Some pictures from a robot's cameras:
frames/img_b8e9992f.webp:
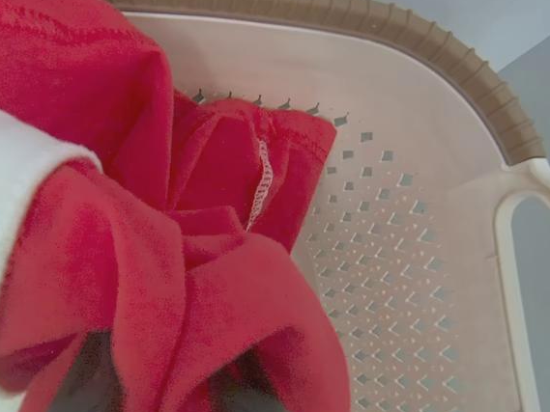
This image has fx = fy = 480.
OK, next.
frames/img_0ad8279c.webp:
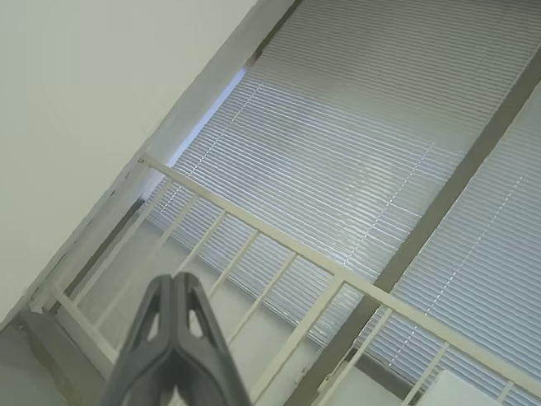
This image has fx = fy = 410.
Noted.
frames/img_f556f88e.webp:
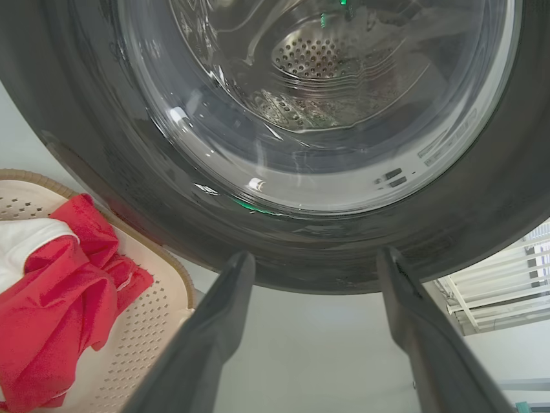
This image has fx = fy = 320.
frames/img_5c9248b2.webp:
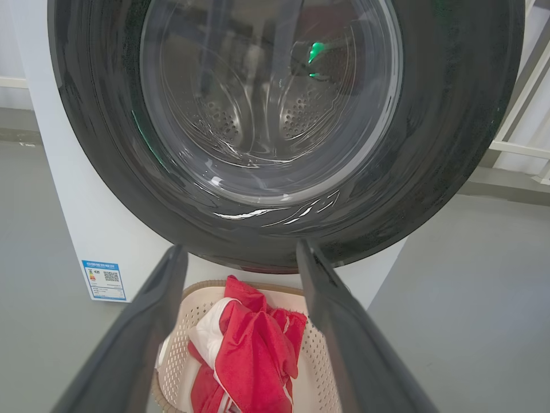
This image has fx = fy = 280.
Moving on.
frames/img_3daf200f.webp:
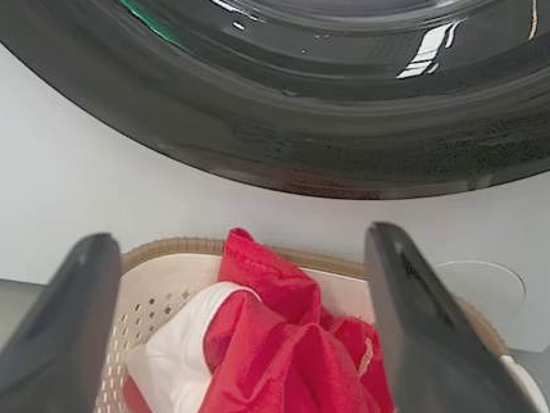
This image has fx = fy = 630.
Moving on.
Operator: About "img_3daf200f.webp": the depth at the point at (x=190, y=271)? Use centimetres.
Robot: Roughly 44.0 cm.
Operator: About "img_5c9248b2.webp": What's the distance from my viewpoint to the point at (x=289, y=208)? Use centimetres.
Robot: Roughly 40.1 cm.
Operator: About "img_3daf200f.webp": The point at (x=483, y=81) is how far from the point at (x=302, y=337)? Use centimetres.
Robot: Roughly 16.9 cm.
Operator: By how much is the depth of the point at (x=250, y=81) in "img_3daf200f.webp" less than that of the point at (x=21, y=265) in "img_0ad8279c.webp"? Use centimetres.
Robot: 68.6 cm.
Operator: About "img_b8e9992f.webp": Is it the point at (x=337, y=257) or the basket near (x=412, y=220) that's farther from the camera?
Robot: The point at (x=337, y=257).
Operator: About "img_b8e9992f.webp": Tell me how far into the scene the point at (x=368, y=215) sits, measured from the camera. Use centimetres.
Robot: Roughly 21.8 cm.
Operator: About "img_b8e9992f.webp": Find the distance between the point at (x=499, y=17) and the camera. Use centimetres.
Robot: Roughly 28.2 cm.
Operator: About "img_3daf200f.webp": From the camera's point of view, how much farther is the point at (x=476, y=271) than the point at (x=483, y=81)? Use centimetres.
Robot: Roughly 16.2 cm.
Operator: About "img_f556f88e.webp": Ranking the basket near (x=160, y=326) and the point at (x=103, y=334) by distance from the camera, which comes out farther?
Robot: The basket near (x=160, y=326).
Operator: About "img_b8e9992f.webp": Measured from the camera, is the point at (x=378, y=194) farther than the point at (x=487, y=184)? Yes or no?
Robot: Yes.
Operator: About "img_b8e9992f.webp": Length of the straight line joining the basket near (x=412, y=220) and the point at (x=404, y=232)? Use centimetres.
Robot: Roughly 0.6 cm.
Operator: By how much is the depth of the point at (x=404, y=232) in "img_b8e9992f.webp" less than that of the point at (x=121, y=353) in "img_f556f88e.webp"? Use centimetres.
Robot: 25.1 cm.
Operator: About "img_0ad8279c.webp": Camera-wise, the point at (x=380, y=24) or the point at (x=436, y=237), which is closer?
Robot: The point at (x=436, y=237).
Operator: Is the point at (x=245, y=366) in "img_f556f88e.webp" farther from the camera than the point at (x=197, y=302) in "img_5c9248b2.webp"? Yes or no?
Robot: Yes.
